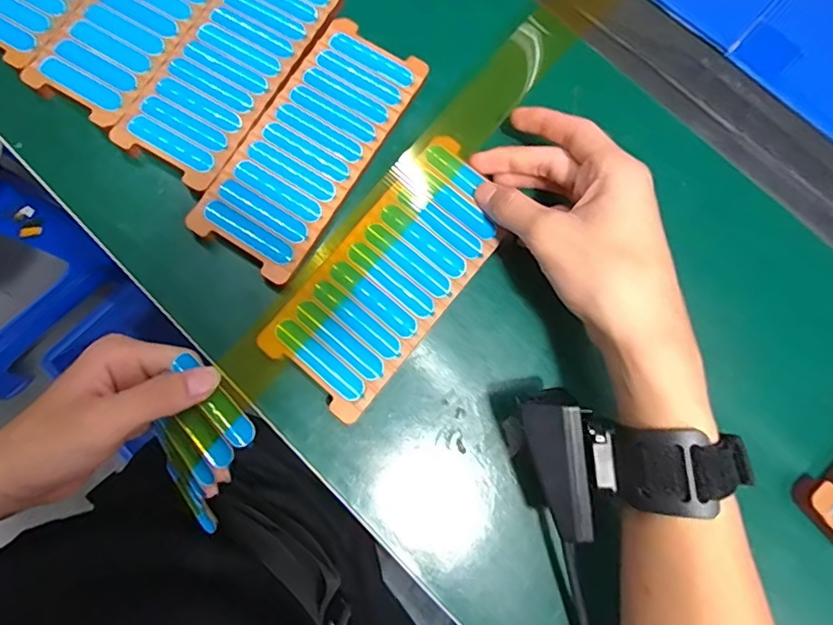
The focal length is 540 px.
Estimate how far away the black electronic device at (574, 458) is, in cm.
26.8
